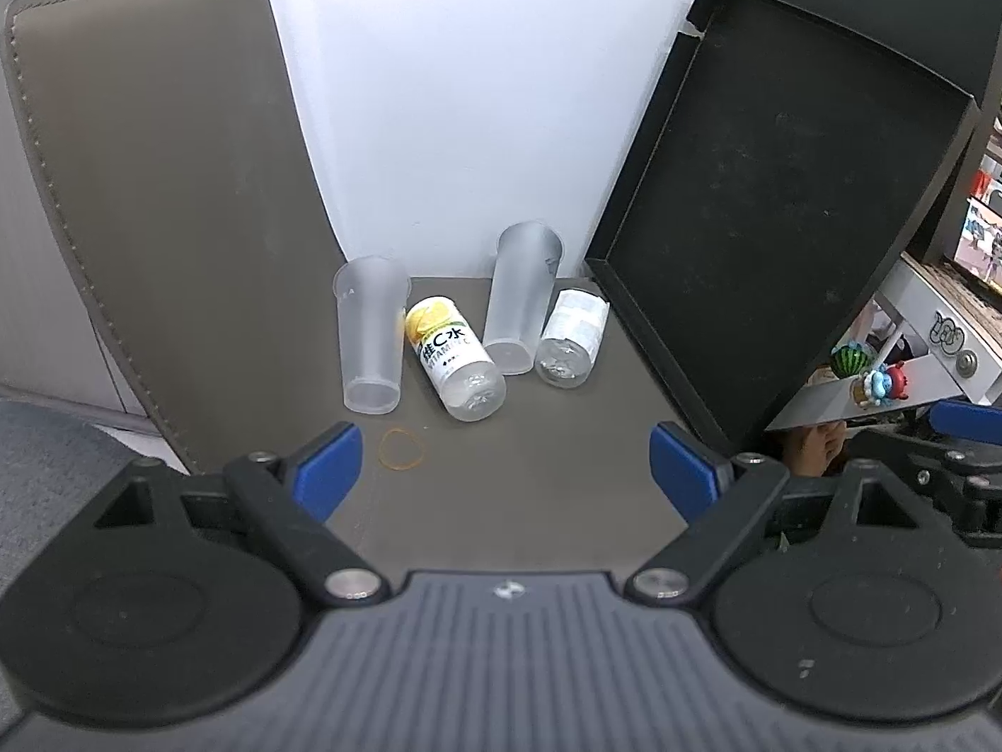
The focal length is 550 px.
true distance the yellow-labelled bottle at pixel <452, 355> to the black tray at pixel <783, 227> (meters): 0.320
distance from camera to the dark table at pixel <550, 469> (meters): 0.472
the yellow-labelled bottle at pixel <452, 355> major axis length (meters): 0.128
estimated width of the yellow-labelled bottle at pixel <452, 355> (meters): 0.057
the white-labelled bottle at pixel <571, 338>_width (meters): 0.058
